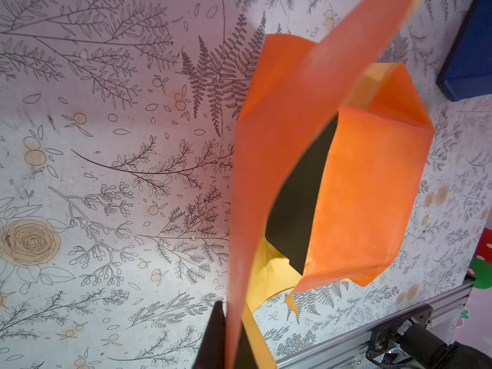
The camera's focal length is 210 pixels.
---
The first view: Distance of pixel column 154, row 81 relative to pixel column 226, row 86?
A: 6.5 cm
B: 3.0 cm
A

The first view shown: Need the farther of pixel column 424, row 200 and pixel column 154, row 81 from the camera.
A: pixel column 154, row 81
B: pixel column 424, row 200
B

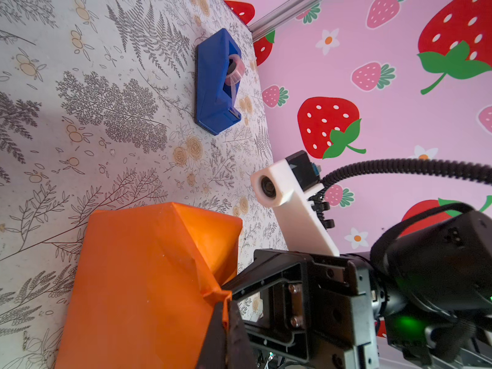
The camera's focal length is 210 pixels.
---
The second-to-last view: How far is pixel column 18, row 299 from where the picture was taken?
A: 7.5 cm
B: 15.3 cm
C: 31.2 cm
B

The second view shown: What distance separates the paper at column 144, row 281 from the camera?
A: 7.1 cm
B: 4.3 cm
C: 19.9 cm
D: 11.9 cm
D

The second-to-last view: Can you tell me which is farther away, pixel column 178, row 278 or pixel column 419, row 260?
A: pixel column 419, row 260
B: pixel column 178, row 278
A

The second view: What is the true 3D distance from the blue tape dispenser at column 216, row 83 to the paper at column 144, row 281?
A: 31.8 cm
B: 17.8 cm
A

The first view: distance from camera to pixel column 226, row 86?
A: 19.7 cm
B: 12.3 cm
A

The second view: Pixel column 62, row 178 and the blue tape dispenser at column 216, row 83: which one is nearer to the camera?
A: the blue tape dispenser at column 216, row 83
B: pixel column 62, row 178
B

